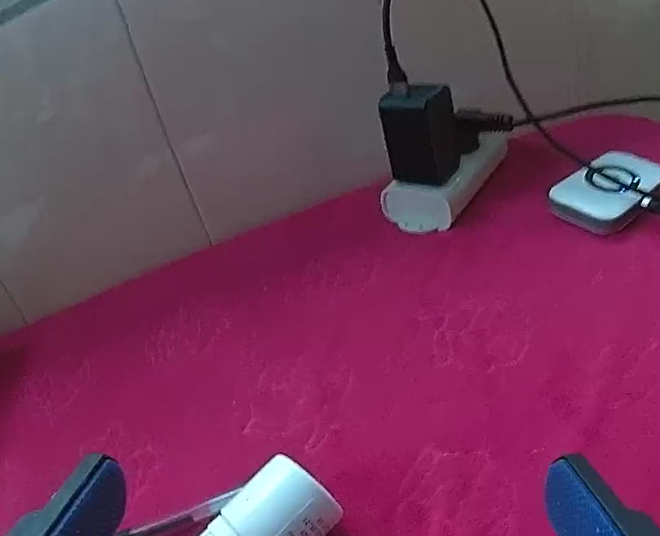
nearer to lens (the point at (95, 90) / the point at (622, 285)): the point at (622, 285)
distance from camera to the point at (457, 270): 307 mm
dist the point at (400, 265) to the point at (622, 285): 142 mm
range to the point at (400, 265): 328 mm
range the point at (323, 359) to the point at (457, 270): 102 mm
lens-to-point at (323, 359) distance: 275 mm
